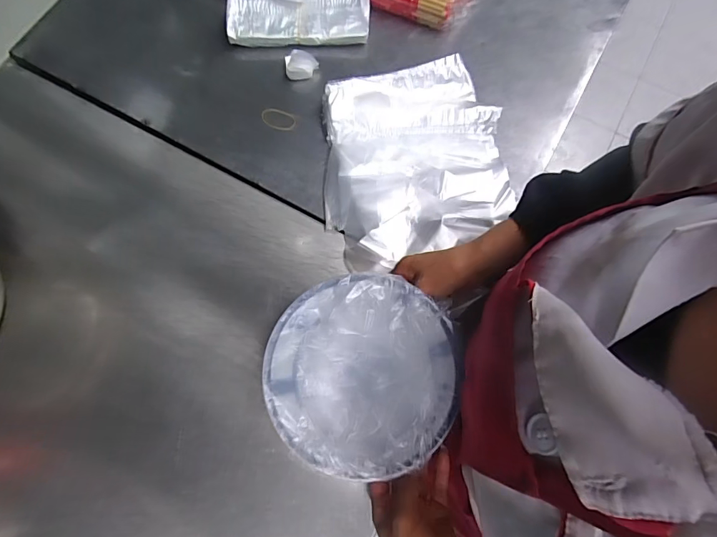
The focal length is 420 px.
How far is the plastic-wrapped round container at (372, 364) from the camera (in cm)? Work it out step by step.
Edges: (360, 272), (360, 482)
True span ≈ 21.8 cm
Span in pixels = 482 − 272 = 210 px
Distance from the camera = focal length × true span / span in pixels = 420 × 21.8 / 210 = 43.6 cm
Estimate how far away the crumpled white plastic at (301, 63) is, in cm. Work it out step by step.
Edges: (285, 65), (318, 65)
True span ≈ 4.9 cm
Span in pixels = 318 − 285 = 33 px
Distance from the camera = focal length × true span / span in pixels = 420 × 4.9 / 33 = 62.4 cm
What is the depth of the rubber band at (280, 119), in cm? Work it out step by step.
Edges: (261, 115), (296, 124)
True span ≈ 5.2 cm
Span in pixels = √((296 − 261)² + (124 − 115)²) = 36 px
Distance from the camera = focal length × true span / span in pixels = 420 × 5.2 / 36 = 60.7 cm
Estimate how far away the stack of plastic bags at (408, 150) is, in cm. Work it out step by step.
Edges: (388, 73), (388, 271)
True span ≈ 26.8 cm
Span in pixels = 271 − 73 = 198 px
Distance from the camera = focal length × true span / span in pixels = 420 × 26.8 / 198 = 56.8 cm
